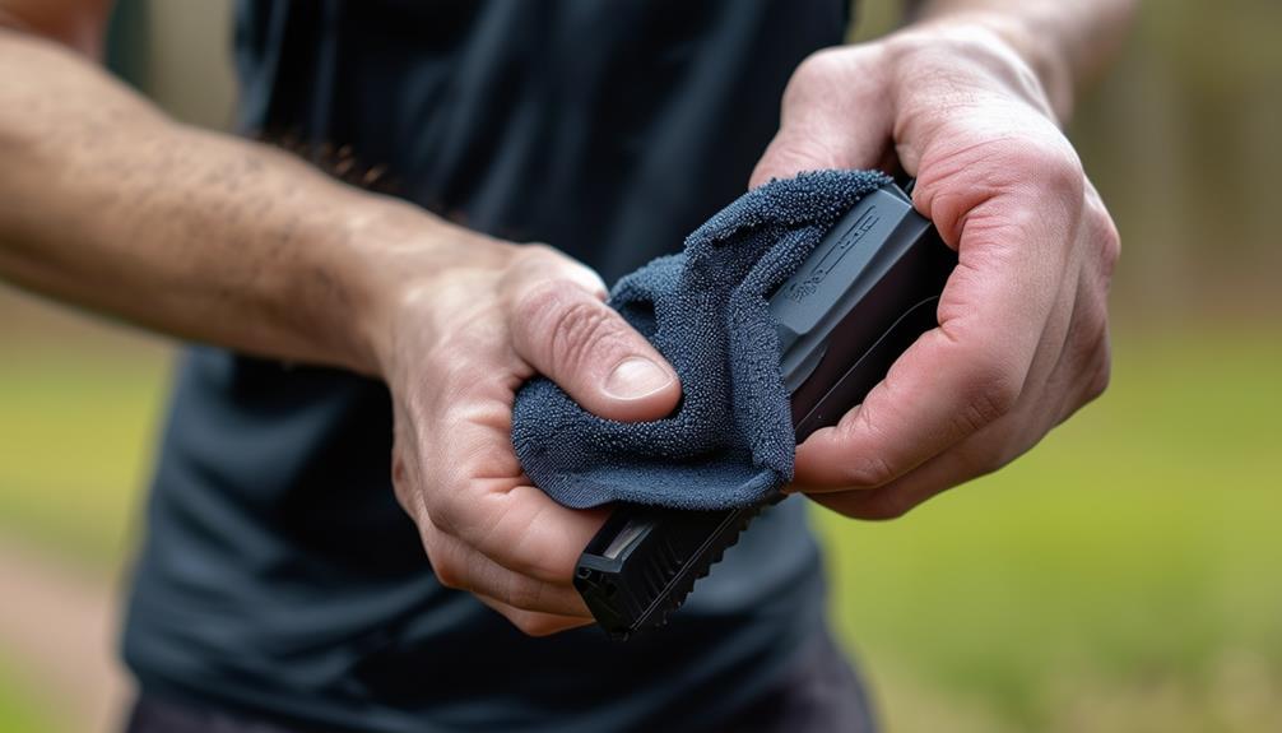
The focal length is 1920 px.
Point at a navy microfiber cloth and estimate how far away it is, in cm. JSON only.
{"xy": [704, 357], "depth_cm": 48.9}
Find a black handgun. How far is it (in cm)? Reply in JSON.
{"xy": [821, 384], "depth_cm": 49.4}
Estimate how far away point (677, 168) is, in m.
0.659
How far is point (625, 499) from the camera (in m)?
0.477
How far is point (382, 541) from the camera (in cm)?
66.2
